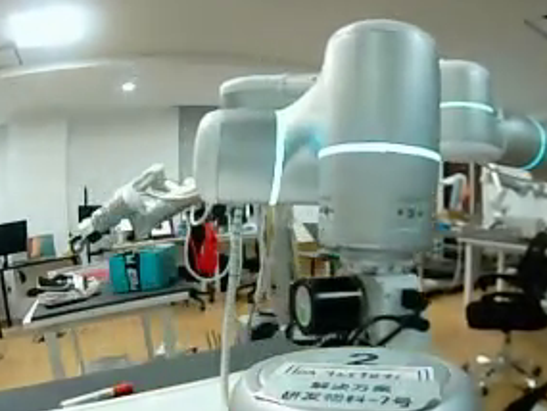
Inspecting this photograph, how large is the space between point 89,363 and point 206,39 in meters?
2.890

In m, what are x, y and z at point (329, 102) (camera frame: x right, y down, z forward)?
(0.041, -0.083, 0.316)

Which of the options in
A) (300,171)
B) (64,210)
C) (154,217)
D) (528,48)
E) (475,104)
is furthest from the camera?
(64,210)

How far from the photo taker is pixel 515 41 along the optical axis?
121.43 inches

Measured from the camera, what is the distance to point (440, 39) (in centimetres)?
338.0

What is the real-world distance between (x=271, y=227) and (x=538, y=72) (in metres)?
3.468

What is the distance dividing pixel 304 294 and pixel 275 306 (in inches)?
87.10

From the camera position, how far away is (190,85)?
15.298 feet

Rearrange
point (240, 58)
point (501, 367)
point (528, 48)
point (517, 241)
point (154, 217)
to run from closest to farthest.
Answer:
point (154, 217)
point (501, 367)
point (517, 241)
point (528, 48)
point (240, 58)

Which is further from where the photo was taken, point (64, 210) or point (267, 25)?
point (64, 210)

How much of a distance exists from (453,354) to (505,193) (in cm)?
166.2

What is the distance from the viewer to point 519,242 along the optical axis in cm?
278.0

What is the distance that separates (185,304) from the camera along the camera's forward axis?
14.854ft

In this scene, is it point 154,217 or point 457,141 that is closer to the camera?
point 457,141

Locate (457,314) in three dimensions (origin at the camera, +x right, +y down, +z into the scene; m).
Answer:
(1.724, 0.992, 3.437)

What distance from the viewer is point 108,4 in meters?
2.686

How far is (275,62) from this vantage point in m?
4.285

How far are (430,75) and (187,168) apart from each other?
5.249 m

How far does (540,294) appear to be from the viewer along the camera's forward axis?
6.300ft

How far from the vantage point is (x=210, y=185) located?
1.373 ft

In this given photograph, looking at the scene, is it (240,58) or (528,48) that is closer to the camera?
(528,48)

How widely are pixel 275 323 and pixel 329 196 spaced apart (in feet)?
7.381

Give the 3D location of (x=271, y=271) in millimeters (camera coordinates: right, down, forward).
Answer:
(-13, 399, 2448)
